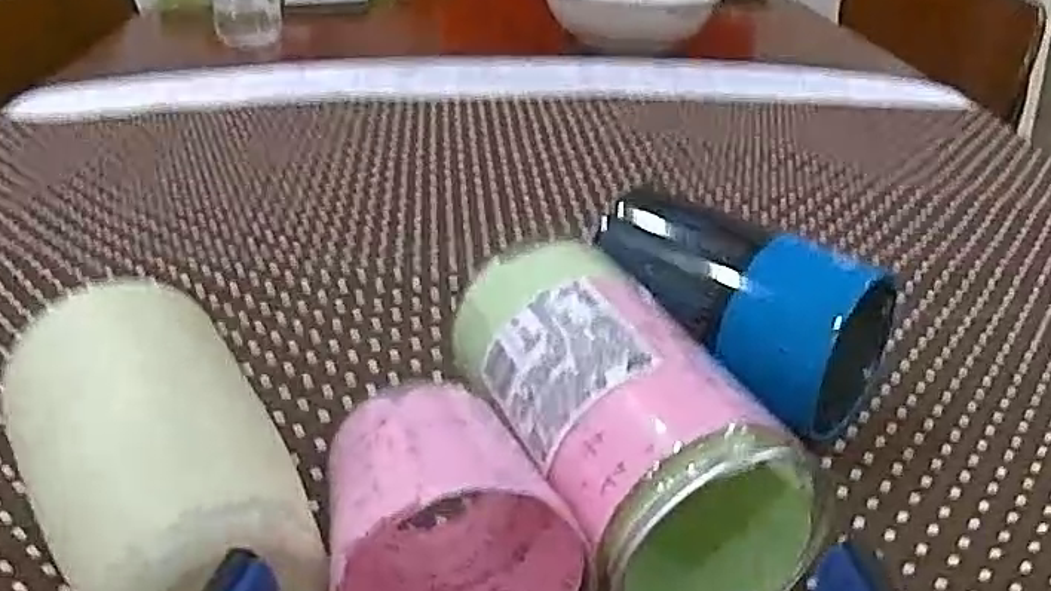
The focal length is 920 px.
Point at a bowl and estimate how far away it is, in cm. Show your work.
Location: (628, 8)
Edge pixels: (549, 9), (716, 9)
Span in pixels = 716 - 549 = 167 px
Real span ≈ 15.3 cm
Depth = focal length × real span / span in pixels = 920 × 15.3 / 167 = 84.3 cm
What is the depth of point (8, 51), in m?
0.798
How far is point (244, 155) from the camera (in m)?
0.566
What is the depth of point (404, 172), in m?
0.536
